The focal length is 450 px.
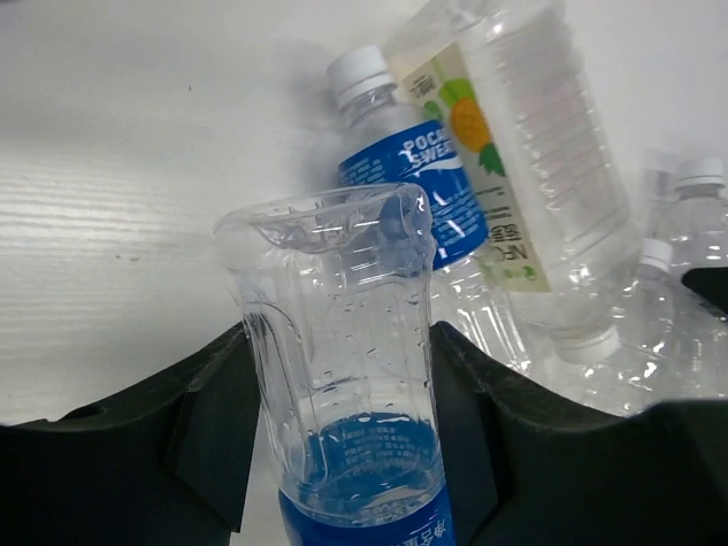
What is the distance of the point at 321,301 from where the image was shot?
156 millimetres

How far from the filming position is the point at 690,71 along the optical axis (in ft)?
1.355

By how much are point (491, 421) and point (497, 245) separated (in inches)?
7.52

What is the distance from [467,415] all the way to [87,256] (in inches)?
7.59

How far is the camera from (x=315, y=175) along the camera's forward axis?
0.257 metres

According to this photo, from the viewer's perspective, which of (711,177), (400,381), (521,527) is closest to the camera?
(521,527)

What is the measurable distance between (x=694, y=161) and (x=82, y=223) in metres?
0.434

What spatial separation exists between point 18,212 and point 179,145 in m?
0.076

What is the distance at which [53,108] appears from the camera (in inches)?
8.06

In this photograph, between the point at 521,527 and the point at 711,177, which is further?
the point at 711,177

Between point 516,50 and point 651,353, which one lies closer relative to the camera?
point 516,50

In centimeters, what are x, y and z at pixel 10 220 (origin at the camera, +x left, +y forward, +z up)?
(15.5, 19.7, 2.3)

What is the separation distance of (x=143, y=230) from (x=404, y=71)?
0.166m

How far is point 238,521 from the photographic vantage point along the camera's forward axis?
114 millimetres

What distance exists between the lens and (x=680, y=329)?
1.245 ft

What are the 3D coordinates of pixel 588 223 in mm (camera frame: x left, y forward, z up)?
(-121, 240, 27)

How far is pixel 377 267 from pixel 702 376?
39.7 cm

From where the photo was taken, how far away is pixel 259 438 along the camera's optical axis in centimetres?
24.4

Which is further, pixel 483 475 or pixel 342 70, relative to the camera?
pixel 342 70

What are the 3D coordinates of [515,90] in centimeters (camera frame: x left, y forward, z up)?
(-7.5, 22.2, 9.0)

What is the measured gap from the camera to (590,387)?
34.8 cm

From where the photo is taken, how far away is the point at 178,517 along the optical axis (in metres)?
0.077

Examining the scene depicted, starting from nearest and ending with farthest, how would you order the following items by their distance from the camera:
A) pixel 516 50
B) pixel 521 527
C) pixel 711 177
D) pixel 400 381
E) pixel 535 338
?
pixel 521 527 < pixel 400 381 < pixel 516 50 < pixel 535 338 < pixel 711 177
